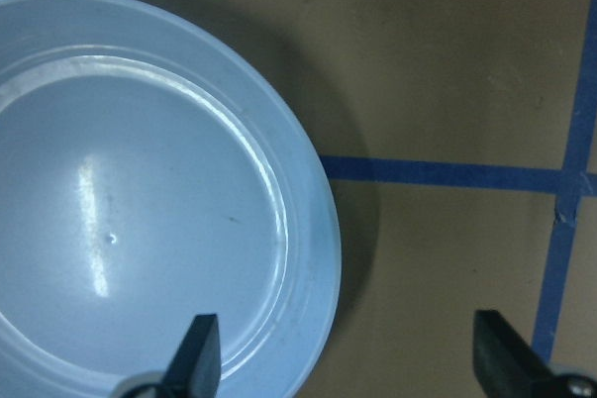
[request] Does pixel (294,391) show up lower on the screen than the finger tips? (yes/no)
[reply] Yes
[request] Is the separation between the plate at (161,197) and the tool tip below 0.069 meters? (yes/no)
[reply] No
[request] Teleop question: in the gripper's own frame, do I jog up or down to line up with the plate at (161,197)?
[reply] Up
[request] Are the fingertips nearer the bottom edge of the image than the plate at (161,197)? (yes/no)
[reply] Yes
